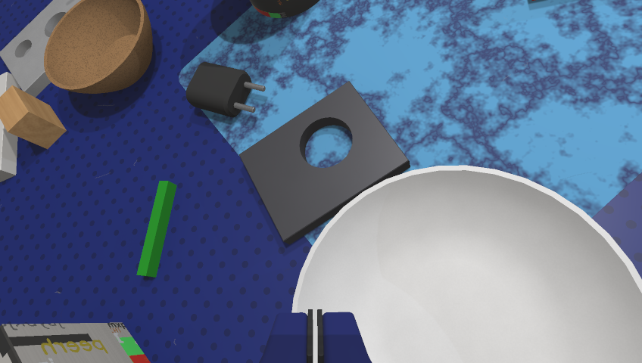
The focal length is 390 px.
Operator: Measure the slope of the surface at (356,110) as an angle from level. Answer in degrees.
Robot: 0
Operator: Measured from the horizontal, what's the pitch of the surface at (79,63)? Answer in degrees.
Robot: 56
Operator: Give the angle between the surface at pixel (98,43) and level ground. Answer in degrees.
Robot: 52
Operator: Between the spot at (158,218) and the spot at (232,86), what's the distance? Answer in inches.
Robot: 4.5
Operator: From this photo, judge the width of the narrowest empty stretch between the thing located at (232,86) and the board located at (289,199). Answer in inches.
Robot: 1.0
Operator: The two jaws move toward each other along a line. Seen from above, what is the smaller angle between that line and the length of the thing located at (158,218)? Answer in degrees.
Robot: 83
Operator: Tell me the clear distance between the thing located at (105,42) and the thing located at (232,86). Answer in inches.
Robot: 2.3
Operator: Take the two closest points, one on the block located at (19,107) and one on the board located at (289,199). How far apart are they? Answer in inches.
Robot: 7.8
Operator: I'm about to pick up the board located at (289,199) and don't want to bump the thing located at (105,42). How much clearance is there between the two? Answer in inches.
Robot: 5.2
